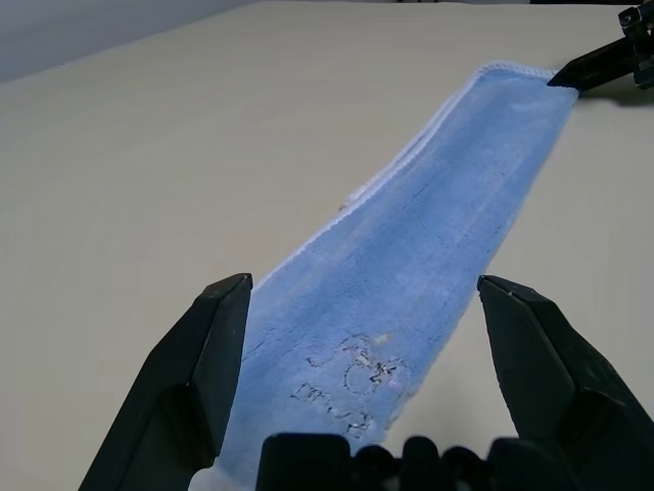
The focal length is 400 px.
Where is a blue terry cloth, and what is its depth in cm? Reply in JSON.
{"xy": [353, 317], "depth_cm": 18.9}
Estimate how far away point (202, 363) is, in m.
0.079
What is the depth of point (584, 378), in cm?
7.3
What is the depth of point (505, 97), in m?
0.332
